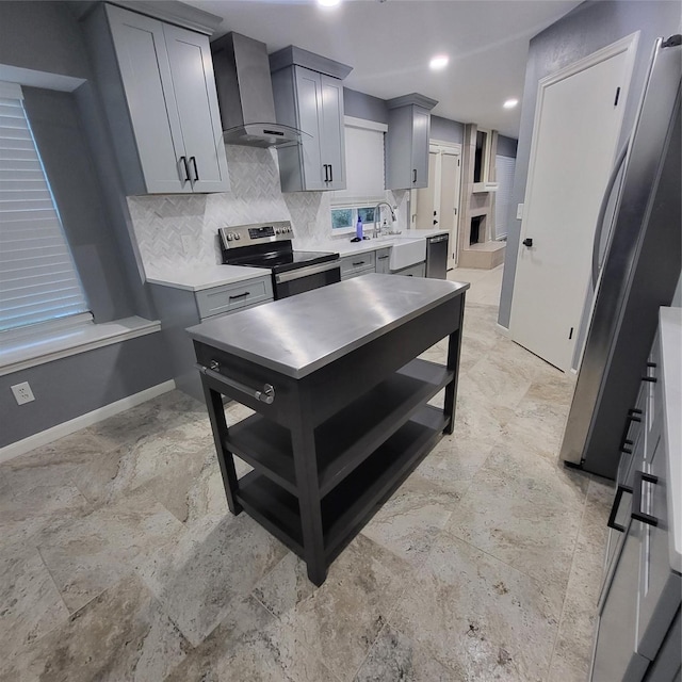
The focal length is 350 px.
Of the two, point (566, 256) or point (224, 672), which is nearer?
point (224, 672)

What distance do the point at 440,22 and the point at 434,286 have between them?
7.07 feet

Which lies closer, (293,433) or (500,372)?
(293,433)

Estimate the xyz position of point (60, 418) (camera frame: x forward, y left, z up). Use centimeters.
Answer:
(226, 182, -50)

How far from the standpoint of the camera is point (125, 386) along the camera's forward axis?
8.35ft

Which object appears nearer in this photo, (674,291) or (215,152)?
(674,291)

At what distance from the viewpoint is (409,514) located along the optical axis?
1591 millimetres

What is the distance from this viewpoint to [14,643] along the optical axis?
3.86 feet

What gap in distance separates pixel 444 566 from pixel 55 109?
330 centimetres

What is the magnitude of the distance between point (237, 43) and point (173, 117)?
81 cm

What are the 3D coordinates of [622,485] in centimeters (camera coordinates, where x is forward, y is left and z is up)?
(121, -97, -50)

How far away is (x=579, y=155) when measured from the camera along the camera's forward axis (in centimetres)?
244

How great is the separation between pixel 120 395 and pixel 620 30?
4.00 meters

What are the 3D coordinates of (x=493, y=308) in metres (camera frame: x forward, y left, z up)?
(4.35, -1.91, 0.41)

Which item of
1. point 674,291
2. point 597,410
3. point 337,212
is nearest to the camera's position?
point 674,291

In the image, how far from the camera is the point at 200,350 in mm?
1328

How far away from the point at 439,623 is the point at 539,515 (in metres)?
0.70

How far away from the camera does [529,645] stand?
110 cm

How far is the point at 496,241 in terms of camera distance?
8109 millimetres

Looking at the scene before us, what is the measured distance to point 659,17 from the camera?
1.87m

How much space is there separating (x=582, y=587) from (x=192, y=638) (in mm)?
1369

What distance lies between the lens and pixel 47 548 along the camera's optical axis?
152cm

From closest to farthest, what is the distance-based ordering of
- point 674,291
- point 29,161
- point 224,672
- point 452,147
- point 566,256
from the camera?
point 224,672
point 674,291
point 29,161
point 566,256
point 452,147
